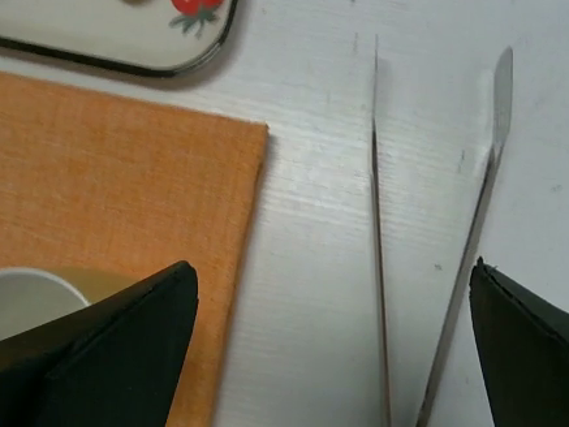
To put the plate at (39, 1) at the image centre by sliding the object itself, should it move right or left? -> Right
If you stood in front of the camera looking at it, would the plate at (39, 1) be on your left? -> No
